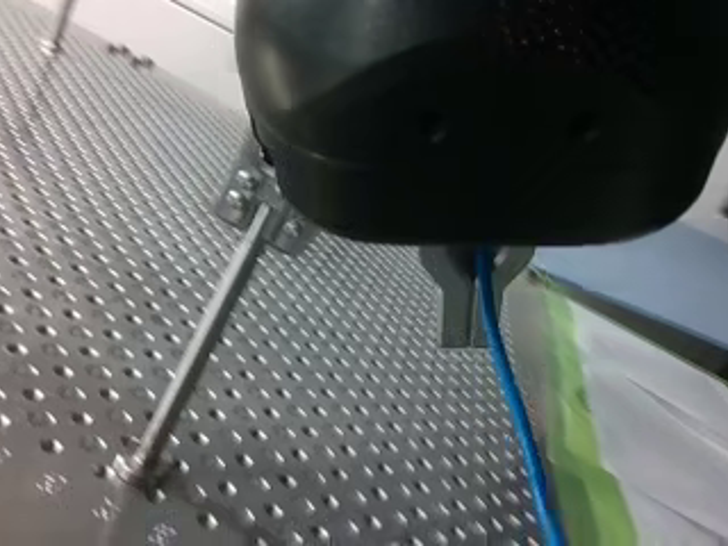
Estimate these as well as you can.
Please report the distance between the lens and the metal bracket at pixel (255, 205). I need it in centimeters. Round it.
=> The metal bracket at pixel (255, 205) sits about 22 cm away.
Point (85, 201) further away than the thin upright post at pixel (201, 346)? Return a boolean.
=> true
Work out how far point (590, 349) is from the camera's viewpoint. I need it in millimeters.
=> Roughly 662 mm from the viewpoint.
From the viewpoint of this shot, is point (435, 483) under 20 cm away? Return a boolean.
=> false
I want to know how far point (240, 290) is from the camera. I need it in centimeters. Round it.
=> Roughly 23 cm from the viewpoint.
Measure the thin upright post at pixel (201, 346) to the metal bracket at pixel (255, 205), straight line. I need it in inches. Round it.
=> Best guess: 2 in.
